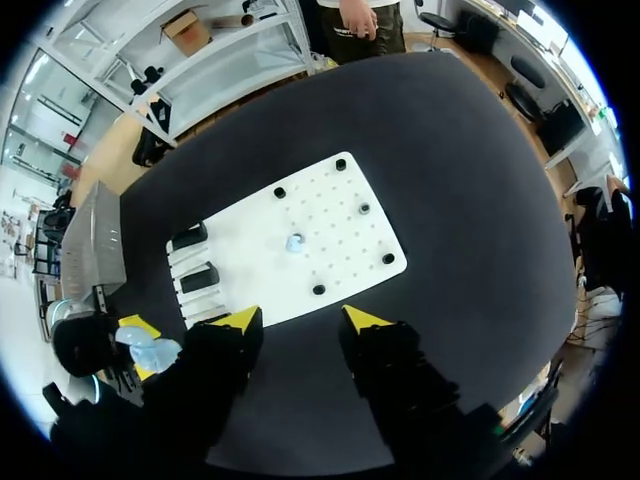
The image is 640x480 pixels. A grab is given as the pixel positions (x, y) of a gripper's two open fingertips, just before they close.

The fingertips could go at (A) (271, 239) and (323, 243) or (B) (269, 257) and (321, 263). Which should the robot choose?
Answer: A

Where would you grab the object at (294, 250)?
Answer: [[280, 243], [312, 244]]

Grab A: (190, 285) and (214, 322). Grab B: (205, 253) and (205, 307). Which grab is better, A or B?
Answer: B

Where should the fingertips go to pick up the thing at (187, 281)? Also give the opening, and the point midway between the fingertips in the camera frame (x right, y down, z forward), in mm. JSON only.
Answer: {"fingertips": [[201, 264], [210, 295]], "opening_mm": 42, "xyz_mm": [-129, 58, 242]}

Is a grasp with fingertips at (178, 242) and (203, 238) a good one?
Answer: No

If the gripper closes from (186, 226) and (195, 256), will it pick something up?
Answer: Yes

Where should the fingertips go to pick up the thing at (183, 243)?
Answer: [[191, 224], [197, 253]]

